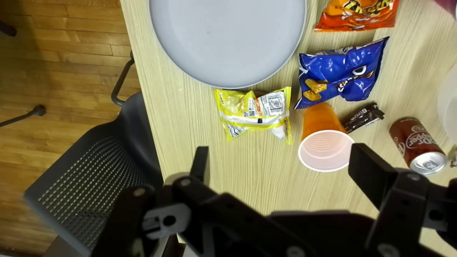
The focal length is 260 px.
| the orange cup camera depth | 19.7 inches |
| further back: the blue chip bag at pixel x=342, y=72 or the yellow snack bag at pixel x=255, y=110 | the yellow snack bag |
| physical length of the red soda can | 4.5 inches |
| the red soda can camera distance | 17.7 inches |
